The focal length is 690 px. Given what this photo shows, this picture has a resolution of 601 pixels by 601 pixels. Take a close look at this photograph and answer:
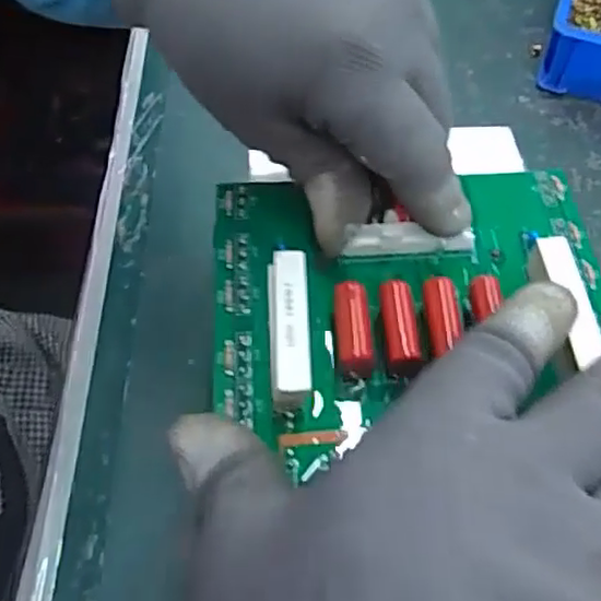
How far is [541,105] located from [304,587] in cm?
39.8

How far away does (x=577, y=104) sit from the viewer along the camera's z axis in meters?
0.449

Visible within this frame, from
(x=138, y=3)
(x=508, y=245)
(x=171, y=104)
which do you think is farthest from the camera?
(x=171, y=104)

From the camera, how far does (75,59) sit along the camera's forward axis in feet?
3.820

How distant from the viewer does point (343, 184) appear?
22.4 cm

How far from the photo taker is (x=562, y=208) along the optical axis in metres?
0.262

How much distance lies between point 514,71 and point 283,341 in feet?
1.127

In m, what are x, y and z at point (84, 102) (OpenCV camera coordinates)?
(-0.334, -0.311, 1.036)

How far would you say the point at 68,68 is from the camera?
3.841 feet

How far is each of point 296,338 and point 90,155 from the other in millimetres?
924

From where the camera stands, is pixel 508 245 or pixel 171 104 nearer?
pixel 508 245

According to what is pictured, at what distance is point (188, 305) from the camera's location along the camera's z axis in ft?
1.247

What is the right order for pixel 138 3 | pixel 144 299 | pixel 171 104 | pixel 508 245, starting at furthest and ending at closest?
pixel 171 104 > pixel 144 299 > pixel 508 245 > pixel 138 3

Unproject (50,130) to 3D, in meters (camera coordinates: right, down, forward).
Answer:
(-0.382, -0.265, 1.035)

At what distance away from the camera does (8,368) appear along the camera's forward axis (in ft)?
1.465

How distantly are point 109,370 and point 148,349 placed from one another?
2.1 cm

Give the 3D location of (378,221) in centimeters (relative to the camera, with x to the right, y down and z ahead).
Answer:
(2.8, -2.9, 23.8)

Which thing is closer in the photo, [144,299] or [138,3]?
[138,3]

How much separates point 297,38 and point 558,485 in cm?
13.0

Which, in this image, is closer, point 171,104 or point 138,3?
point 138,3

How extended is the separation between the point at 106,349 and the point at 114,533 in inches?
3.41

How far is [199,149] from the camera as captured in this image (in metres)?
0.429

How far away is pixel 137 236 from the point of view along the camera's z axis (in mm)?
393
